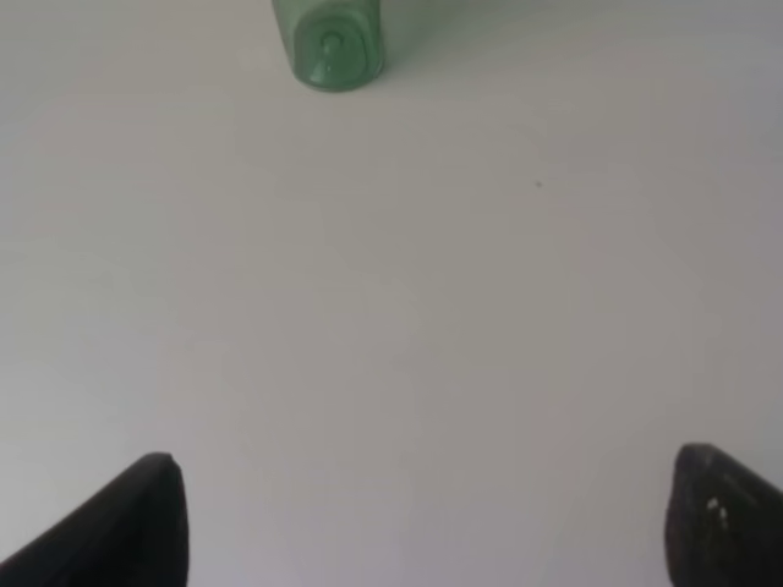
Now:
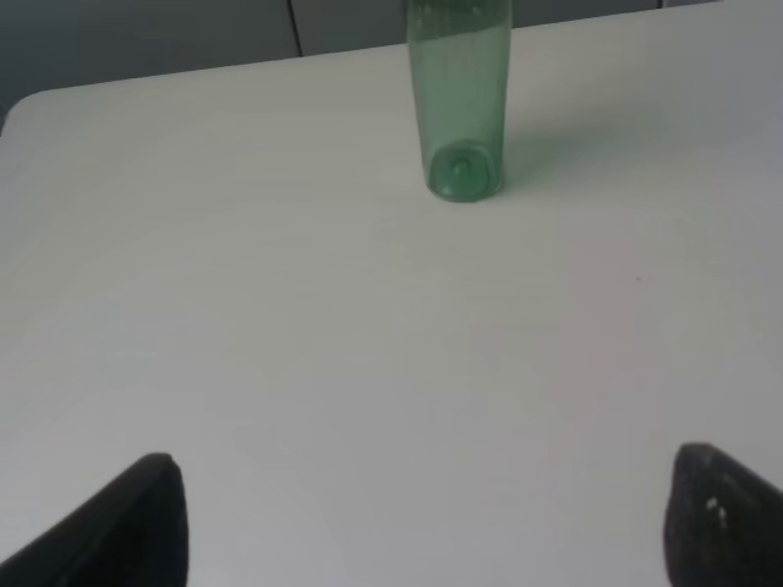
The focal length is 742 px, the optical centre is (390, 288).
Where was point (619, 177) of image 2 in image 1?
[518, 47]
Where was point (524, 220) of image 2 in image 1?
[411, 113]
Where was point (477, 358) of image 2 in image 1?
[367, 301]
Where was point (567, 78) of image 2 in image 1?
out of view
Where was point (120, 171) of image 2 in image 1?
out of view
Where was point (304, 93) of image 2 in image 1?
out of view
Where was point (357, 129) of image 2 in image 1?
out of view
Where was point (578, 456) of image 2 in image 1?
[480, 410]
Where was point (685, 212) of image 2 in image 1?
[592, 90]
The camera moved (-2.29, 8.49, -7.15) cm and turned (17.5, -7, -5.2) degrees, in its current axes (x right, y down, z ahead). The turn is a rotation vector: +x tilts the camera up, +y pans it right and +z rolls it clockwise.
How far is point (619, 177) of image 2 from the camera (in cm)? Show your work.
Same point in image 1: (518, 47)
Lens distortion: small
With the camera's turn undone = (518, 47) rotated by (-17.5, 7, 5.2) degrees = (617, 294)
Parallax in y = 294 - 177 = 117 px
Pixels from centre = 294 - 288 = 6 px
Depth = (focal length × move down - pixels from centre × move ahead) / parallax = (742 × 8.49 - 6 × (-7.15)) / 117 = (6299.58 - (-42.9)) / 117 = 6342.48 / 117 = 54.2 cm
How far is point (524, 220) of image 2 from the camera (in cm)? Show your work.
Same point in image 1: (411, 113)
Lens distortion: small
With the camera's turn undone = (411, 113) rotated by (-17.5, 7, 5.2) degrees = (507, 349)
Parallax in y = 349 - 220 = 129 px
Pixels from centre = 349 - 288 = 61 px
Depth = (focal length × move down - pixels from centre × move ahead) / parallax = (742 × 8.49 - 61 × (-7.15)) / 129 = (6299.58 - (-436.15)) / 129 = 6735.73 / 129 = 52.2 cm
